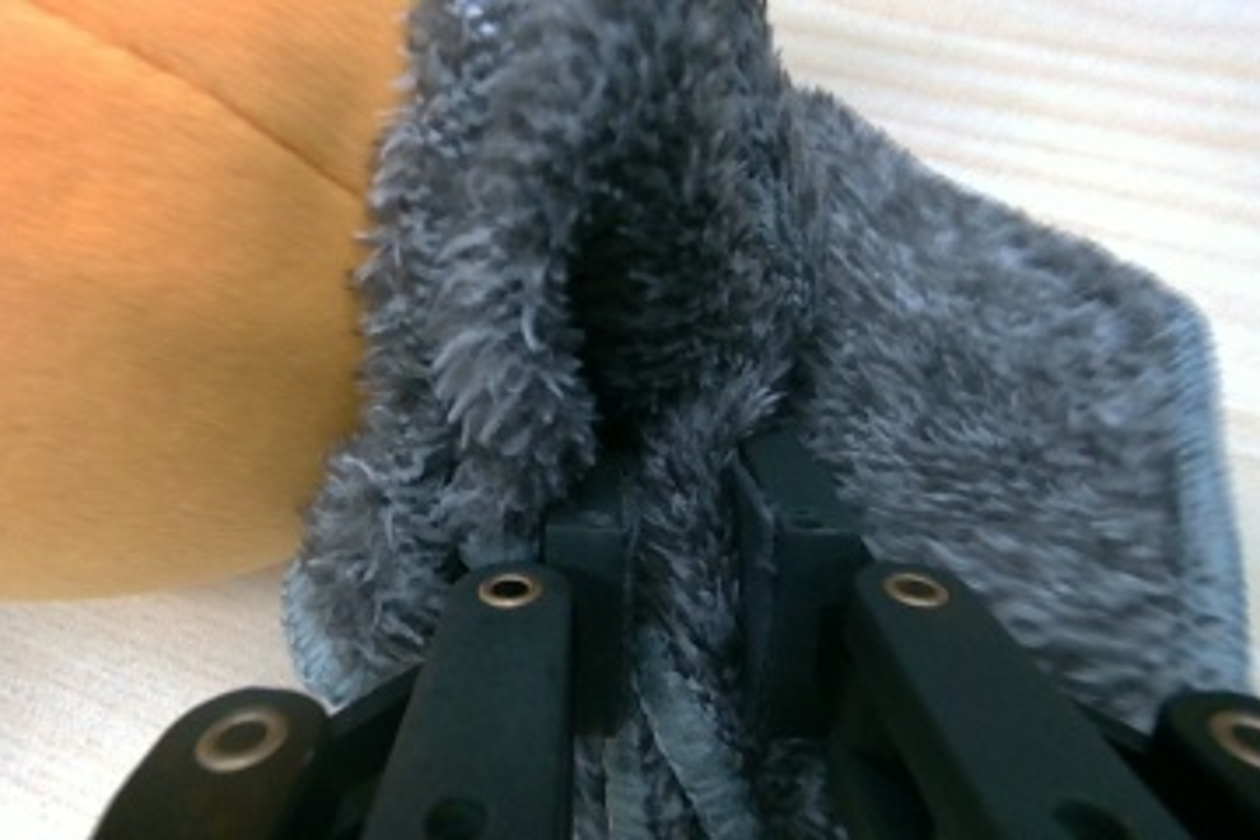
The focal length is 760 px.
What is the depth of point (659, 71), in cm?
7.8
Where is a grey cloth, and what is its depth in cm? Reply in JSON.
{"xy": [911, 351], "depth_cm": 10.9}
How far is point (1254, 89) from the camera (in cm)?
14.7
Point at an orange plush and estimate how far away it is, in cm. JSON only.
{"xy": [85, 299], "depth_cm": 8.2}
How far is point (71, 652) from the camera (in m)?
0.121
